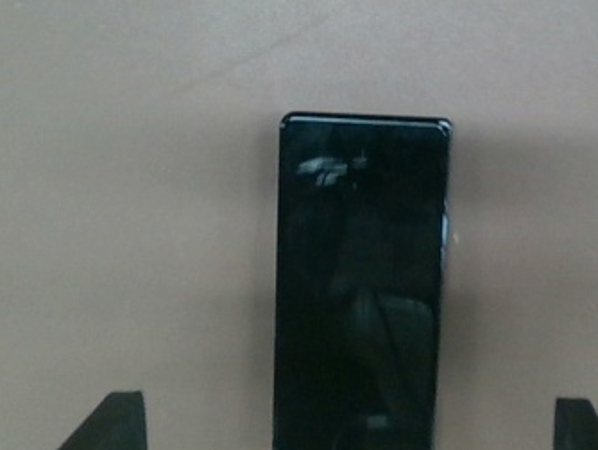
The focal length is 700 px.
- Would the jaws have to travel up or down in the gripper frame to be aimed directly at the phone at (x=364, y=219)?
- up
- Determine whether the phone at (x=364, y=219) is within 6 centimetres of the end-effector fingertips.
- no
